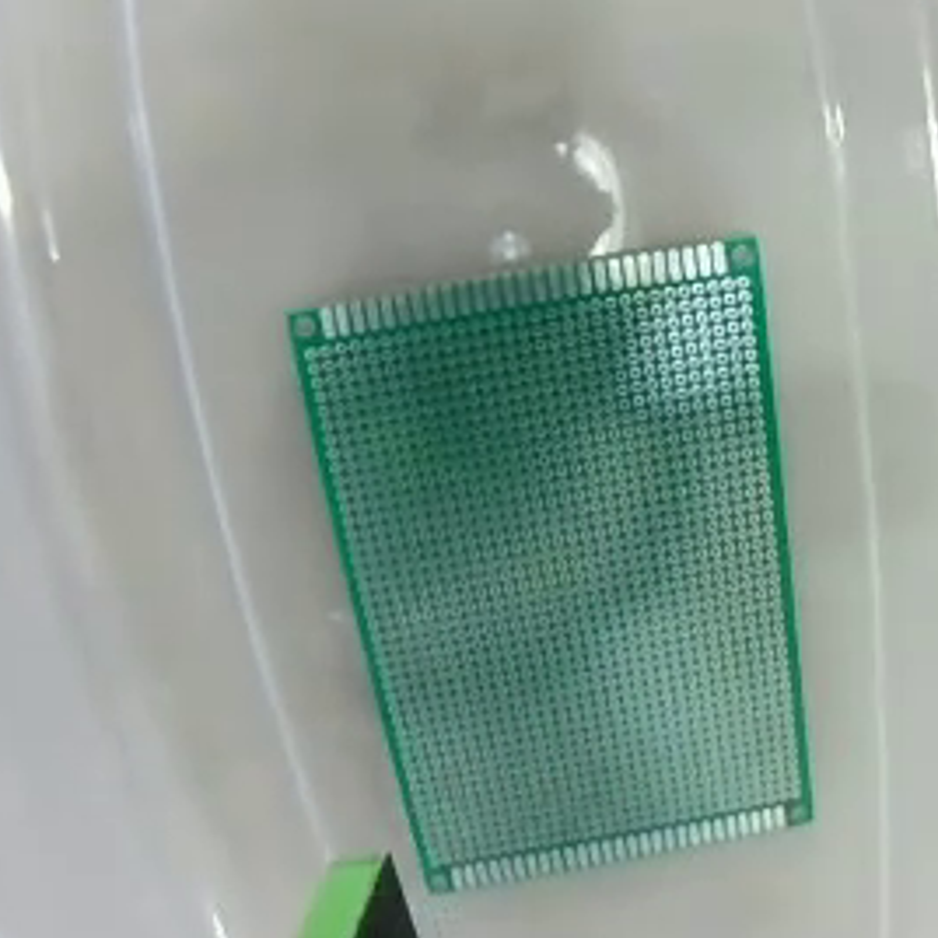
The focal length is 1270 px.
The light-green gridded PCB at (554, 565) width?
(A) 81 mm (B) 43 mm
A
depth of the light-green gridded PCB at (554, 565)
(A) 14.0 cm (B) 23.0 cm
B
